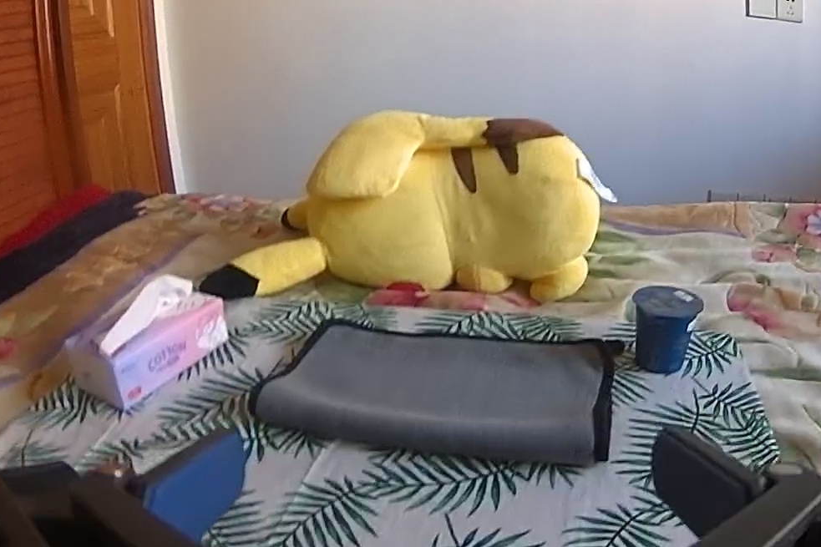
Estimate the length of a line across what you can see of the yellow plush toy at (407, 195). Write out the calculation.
Physical span ~ 21.7 cm
Edge pixels: (406, 280), (408, 113)
Span in pixels = sqrt((408 - 406)**2 + (280 - 113)**2) = 167 px
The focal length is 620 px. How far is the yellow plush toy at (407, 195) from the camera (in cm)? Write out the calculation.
Distance from the camera = focal length * physical span / span in pixels = 620 * 21.7 / 167 = 80.6 cm
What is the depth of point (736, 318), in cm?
69.2
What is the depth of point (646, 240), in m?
0.918
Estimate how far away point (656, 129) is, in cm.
163.8
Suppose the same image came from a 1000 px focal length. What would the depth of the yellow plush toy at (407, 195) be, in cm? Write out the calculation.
Distance from the camera = focal length * physical span / span in pixels = 1000 * 21.7 / 167 = 129.9 cm
